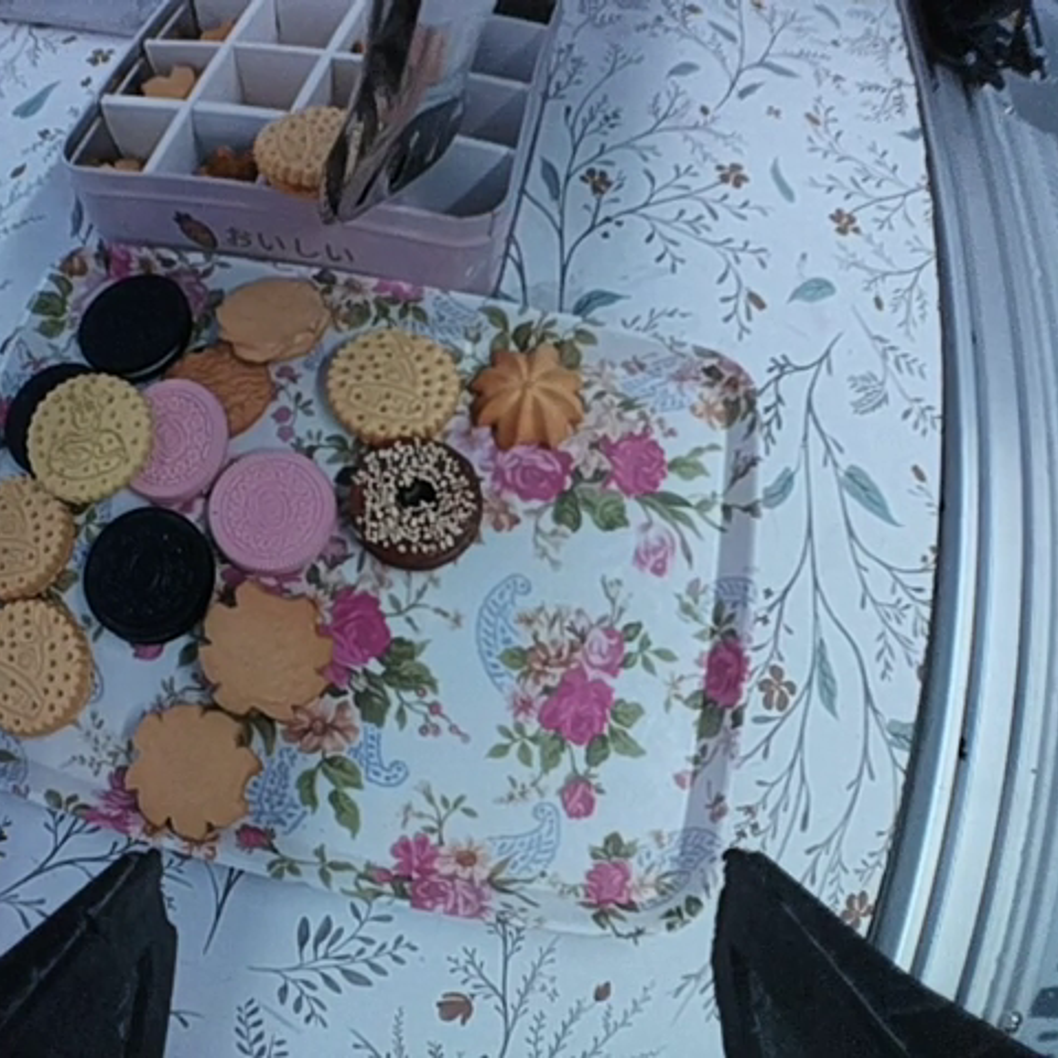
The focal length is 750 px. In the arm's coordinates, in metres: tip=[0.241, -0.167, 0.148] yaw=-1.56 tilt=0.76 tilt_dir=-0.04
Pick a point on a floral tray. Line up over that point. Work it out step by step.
Floral tray: pixel (519, 739)
Going straight down, the gripper lands at: (423, 818)
Offset right in the picture ≈ 0.031 m
Offset up in the picture ≈ 0.027 m
Picture right, in the arm's axes = (cos(yaw), sin(yaw)) = (cos(-1.56), sin(-1.56)) = (0.011, -1.000)
Picture up, in the arm's axes = (-sin(yaw), cos(yaw)) = (1.000, 0.011)
Move = offset right × picture right + offset up × picture up = 0.031 × (0.011, -1.000) + 0.027 × (1.000, 0.011) = (0.027, -0.031) m
New position = tip + move = (0.241, -0.167) + (0.027, -0.031) = (0.268, -0.198) m
Length of the move = √(0.027² + (-0.031)²) = 0.041 m
Already lined up (within 0.02 m)? 0.041 ≥ 0.02, so no
